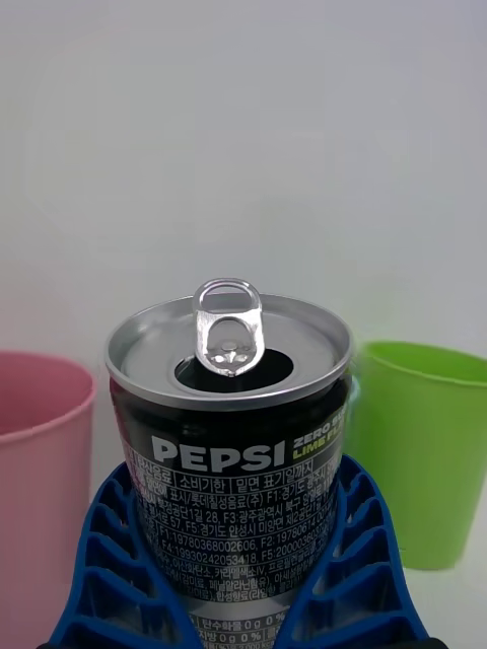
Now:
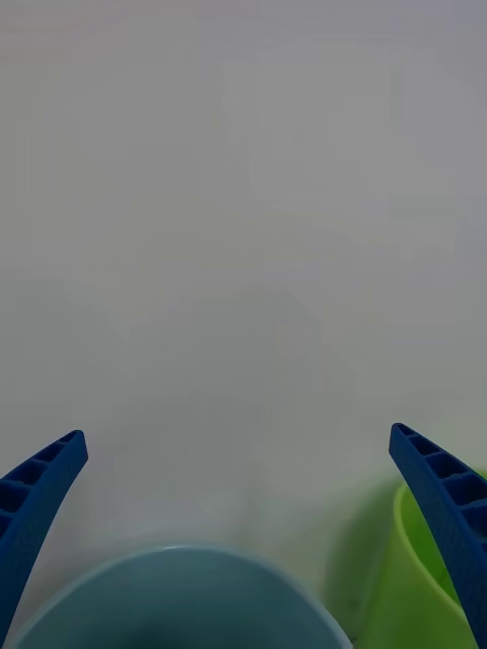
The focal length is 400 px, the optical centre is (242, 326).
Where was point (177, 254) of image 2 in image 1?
[250, 189]
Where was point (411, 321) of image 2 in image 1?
[366, 240]
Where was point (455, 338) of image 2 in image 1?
[393, 255]
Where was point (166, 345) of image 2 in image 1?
[245, 232]
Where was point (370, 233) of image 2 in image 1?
[340, 188]
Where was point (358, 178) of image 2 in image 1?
[333, 161]
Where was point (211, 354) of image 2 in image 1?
[265, 240]
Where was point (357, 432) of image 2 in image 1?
[341, 306]
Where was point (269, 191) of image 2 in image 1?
[291, 164]
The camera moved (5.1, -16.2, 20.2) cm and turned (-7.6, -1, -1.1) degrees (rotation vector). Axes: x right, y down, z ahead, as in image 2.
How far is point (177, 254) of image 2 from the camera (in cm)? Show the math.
In image 1: (250, 189)
Lens distortion: small
Without the rotation = (250, 189) rotated by (7.6, 1, 1.1) degrees = (261, 127)
Shift in y = 127 − 254 = -127 px
Pixels from centre = 127 − 326 = -199 px
Depth = (focal length × move down − pixels from centre × move ahead) / shift = (400 × (-16.2) − (-199) × 20.2) / (-127) = (-6480 − (-4019.8)) / (-127) = -2460.2 / (-127) = 19.4 cm
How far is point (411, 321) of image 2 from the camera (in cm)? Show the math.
In image 1: (366, 240)
Lens distortion: small
Without the rotation = (366, 240) rotated by (7.6, 1, 1.1) degrees = (381, 184)
Shift in y = 184 − 321 = -137 px
Pixels from centre = 184 − 326 = -142 px
Depth = (focal length × move down − pixels from centre × move ahead) / shift = (400 × (-16.2) − (-142) × 20.2) / (-137) = (-6480 − (-2868.4)) / (-137) = -3611.6 / (-137) = 26.4 cm
